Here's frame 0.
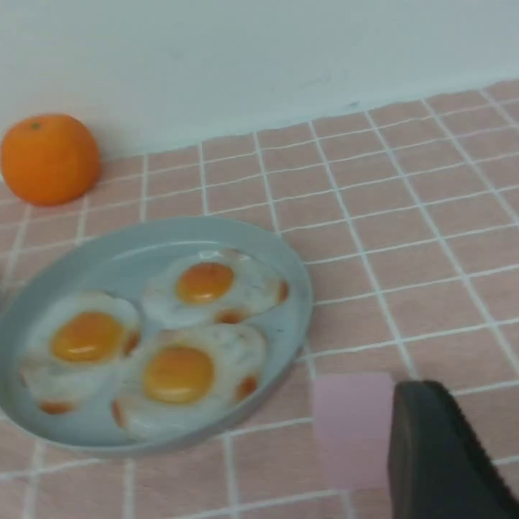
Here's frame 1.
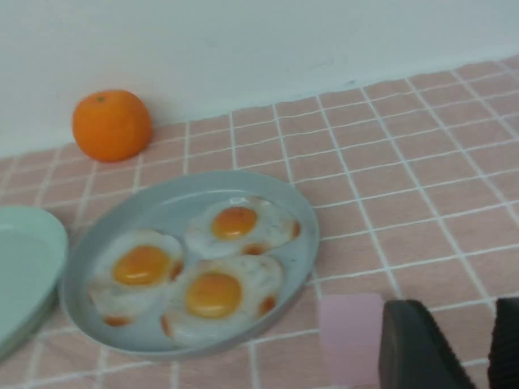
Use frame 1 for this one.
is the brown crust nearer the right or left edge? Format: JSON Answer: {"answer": "left"}
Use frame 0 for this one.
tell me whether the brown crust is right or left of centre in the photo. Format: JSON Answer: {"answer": "left"}
